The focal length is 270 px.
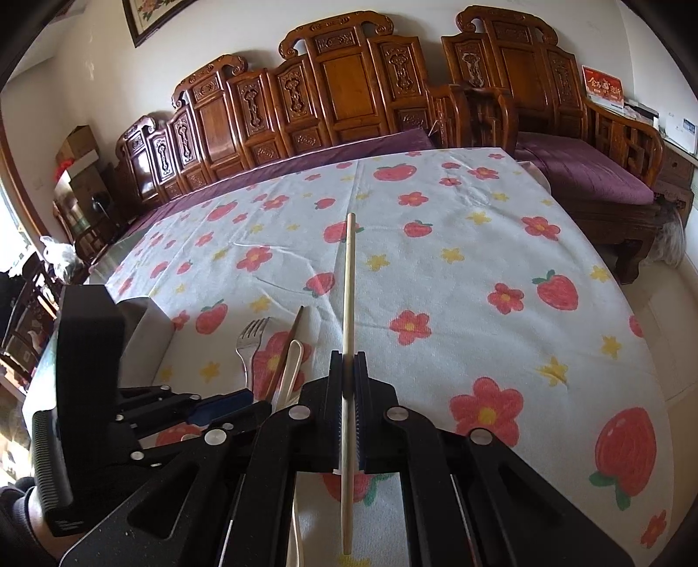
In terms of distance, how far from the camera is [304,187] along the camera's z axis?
1.616 feet

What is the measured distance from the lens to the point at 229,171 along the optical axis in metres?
1.215

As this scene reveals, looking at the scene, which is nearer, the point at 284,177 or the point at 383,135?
the point at 284,177

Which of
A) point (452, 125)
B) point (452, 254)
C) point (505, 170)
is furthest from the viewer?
point (452, 125)

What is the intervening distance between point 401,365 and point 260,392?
0.122 metres

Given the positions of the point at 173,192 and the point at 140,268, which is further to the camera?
the point at 173,192

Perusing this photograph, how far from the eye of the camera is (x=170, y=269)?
425 millimetres

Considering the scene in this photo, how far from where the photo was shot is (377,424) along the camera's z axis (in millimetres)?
76

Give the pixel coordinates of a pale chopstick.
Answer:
[348, 305]

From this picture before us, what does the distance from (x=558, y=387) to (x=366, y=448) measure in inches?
6.88

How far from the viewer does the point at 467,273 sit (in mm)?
247

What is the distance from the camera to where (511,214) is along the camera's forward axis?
0.293m

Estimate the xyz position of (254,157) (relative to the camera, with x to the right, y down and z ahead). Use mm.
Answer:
(-462, -683, 1158)

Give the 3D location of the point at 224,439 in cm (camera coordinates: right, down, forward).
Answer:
(-3.6, 4.2, 6.4)

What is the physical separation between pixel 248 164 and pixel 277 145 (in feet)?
0.629

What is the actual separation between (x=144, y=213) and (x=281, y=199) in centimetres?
166.9

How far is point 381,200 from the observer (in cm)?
38.3

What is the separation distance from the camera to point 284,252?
13.70 inches
